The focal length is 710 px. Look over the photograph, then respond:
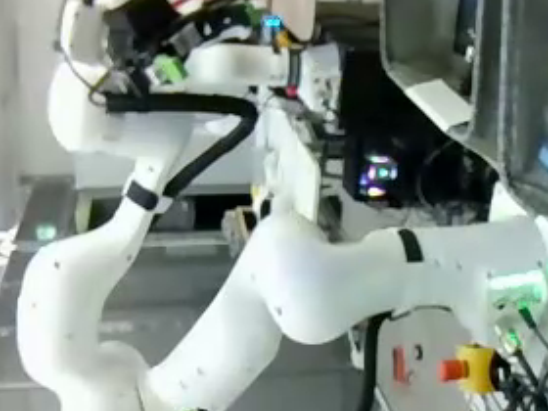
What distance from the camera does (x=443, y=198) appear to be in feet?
5.84

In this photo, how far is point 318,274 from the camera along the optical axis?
76.4 centimetres

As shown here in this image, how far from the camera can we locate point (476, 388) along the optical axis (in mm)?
920

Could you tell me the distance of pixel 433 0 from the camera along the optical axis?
0.72 metres

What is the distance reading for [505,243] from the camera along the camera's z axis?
2.652 ft

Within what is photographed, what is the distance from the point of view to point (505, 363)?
2.920ft

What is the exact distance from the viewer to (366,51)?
1.54 meters

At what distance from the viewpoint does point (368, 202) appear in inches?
71.01
